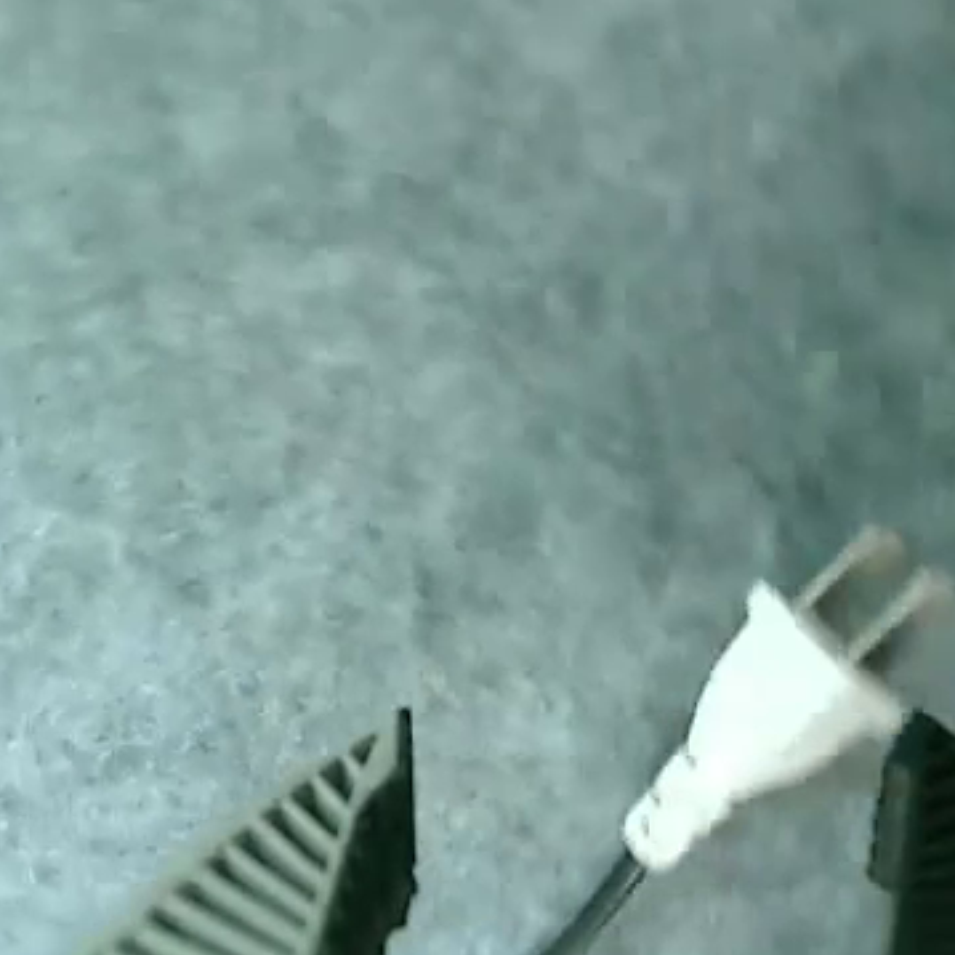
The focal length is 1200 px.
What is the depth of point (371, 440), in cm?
16.5
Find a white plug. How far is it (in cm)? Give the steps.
Location: (791, 695)
Endpoints: (714, 670), (853, 747)
Size in pixels = √((853 − 714)² + (747 − 670)²) = 159 px
True size ≈ 2.1 cm
Distance from the camera = focal length × true size ÷ size in pixels = 1200 × 2.1 ÷ 159 = 15.8 cm
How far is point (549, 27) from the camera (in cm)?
15.3
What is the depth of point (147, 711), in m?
0.176
